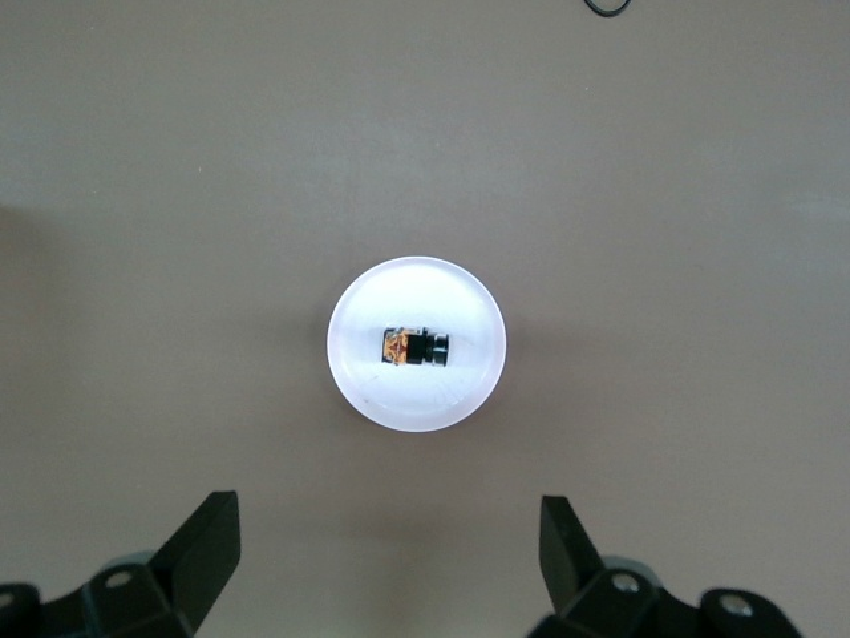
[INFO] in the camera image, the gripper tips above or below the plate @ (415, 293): Below.
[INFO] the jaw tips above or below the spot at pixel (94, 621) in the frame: Above.
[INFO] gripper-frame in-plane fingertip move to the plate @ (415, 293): 1 mm to the right, 45 mm up.
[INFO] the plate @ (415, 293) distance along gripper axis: 387 mm.
